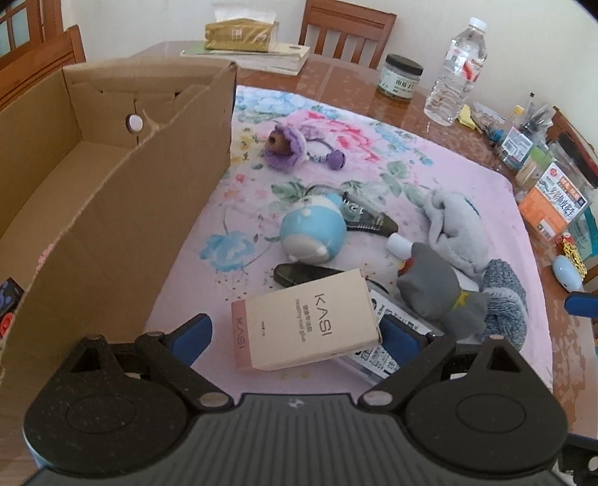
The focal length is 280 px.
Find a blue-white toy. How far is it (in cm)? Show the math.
Pixel: (314, 228)
Edge pixels: (309, 195), (316, 264)
Apparent size = √((316 − 309)² + (264 − 195)²) = 69 px
Physical size ≈ 4.7 cm
Distance from the camera = focal length × physical size / apparent size = 280 × 4.7 / 69 = 19.1 cm
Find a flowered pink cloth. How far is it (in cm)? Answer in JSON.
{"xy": [231, 252], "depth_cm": 20.3}
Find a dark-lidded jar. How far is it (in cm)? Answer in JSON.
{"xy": [401, 73], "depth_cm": 38.7}
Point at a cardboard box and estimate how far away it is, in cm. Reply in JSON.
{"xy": [115, 199], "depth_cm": 9.5}
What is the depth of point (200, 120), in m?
0.15
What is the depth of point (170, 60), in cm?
17.6
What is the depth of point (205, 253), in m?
0.20
